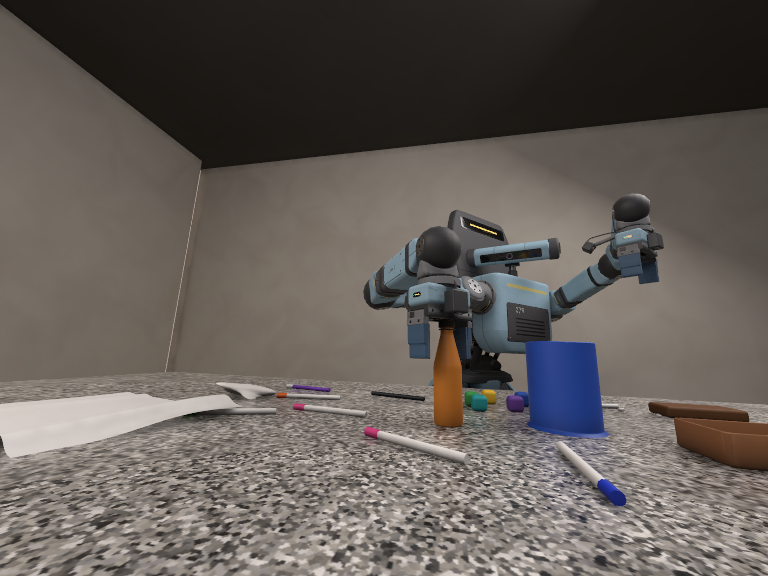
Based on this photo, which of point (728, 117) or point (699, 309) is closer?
point (699, 309)

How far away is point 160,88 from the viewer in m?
2.110

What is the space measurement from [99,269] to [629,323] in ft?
11.645

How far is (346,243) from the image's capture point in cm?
255.3

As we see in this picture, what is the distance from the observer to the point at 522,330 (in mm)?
1195

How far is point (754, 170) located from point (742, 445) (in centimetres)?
287.6

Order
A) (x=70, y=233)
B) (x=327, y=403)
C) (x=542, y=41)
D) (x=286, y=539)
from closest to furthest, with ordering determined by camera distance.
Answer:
1. (x=286, y=539)
2. (x=327, y=403)
3. (x=542, y=41)
4. (x=70, y=233)

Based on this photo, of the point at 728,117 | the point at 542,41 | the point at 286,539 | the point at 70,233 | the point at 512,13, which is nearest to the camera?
the point at 286,539

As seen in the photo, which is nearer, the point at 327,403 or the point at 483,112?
the point at 327,403

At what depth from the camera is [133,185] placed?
228.4 cm

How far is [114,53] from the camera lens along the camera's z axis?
1866 millimetres

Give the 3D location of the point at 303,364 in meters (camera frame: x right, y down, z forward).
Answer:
(-0.636, 0.605, 2.411)

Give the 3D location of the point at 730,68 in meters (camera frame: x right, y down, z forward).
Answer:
(2.080, -1.318, 1.830)

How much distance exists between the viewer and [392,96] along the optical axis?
83.14 inches

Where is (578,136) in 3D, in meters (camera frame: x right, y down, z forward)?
(1.488, -1.159, 2.332)

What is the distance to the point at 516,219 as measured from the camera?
229.9 cm

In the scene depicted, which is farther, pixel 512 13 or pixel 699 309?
pixel 699 309

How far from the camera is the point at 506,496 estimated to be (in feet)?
0.777

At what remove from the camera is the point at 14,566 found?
146 mm

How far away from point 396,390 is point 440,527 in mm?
698

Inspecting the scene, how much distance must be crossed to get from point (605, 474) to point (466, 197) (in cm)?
235.1

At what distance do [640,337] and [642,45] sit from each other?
1716 mm

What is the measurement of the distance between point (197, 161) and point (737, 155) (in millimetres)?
4248
